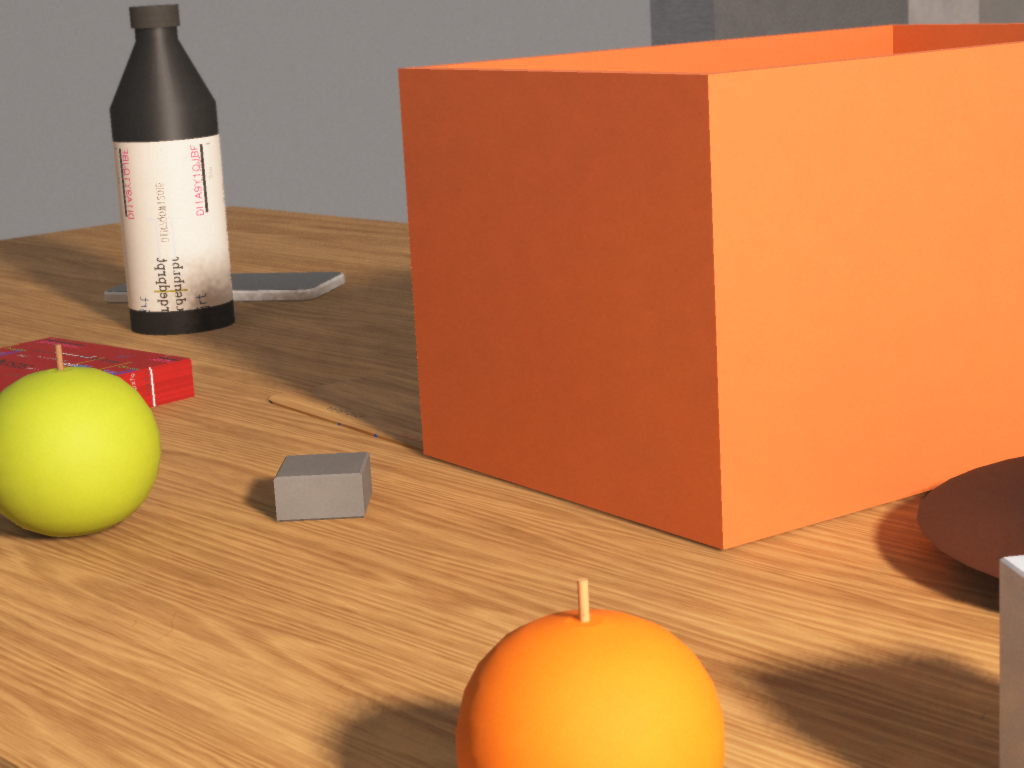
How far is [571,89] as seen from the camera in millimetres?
718

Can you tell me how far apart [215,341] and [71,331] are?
0.118m

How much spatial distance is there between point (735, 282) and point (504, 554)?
13.1 cm

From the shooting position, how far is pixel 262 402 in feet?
3.214

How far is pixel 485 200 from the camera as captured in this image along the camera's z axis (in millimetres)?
777

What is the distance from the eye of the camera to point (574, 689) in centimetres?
43.1

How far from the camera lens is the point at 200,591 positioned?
0.681 m

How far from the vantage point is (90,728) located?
0.560 m

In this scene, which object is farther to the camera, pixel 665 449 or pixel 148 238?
pixel 148 238

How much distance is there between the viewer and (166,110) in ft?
3.784

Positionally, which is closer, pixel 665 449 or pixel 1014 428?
pixel 665 449

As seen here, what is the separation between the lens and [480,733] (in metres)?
0.440

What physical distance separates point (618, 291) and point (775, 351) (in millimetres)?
65

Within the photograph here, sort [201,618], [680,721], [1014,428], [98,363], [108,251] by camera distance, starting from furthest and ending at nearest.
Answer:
[108,251] > [98,363] > [1014,428] > [201,618] > [680,721]

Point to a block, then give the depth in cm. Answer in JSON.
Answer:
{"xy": [323, 486], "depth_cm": 75.8}

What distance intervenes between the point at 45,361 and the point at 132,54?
24.7 centimetres

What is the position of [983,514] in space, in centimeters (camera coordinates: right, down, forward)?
(16.9, 4.7, 68.2)

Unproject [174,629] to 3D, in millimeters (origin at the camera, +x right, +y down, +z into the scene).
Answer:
(-114, 83, 642)
